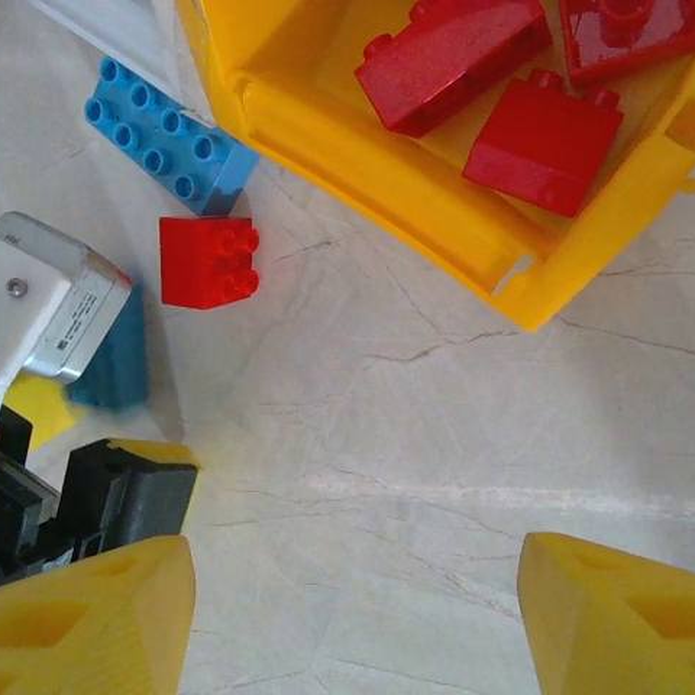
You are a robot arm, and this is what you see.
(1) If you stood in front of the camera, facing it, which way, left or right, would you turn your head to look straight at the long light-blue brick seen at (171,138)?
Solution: right
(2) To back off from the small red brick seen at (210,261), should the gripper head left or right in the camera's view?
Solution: right
